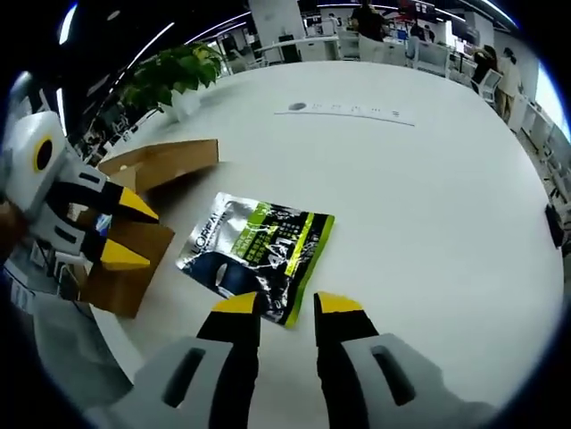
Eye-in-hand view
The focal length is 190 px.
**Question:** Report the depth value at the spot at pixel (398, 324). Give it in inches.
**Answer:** Its depth is about 4.8 inches.

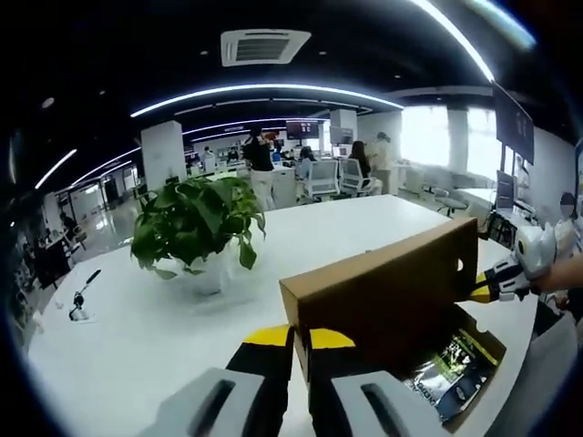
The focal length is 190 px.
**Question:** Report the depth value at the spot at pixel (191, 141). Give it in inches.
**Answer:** Its depth is about 195.4 inches.

